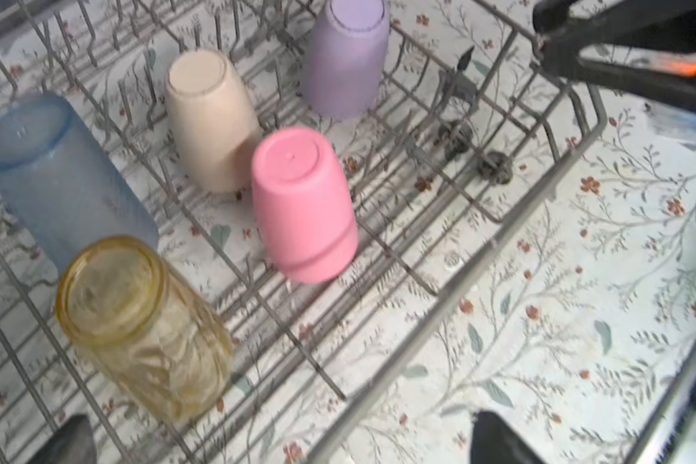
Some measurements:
Prompt: If this image were projected onto a thin screen and watched from in front of the screen, would the beige cup near <211, 112> appear to the left or right of the lavender cup near <345, 62>?
Response: left

Prompt: Seen from the camera, in which direction would pushing the blue cup near <39, 154> sideways first bring it nearer to the beige cup near <211, 112>: right or left?
Response: right

Prompt: With y growing downward, would a filter keeping objects whose y is greater than the y of the blue cup near <39, 154> keep the lavender cup near <345, 62>?
Response: no

Prompt: In the camera view, does sliding the blue cup near <39, 154> away from the pink cup near <302, 202> mean moving it left or right?
Response: left

